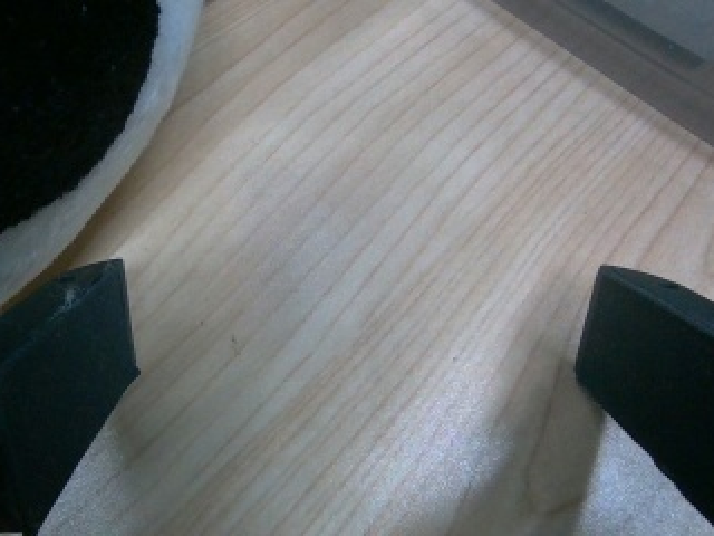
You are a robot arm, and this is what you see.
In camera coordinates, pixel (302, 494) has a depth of 3.4 inches.
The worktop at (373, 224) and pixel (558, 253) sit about 1.7 inches from each other.
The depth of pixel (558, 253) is 4.5 inches.
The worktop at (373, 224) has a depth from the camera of 4.4 inches.
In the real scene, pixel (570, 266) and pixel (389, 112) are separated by 2.3 inches, point to point.
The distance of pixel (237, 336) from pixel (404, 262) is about 1.6 inches.
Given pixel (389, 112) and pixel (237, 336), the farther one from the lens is pixel (389, 112).
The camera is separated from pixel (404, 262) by 4.3 inches.
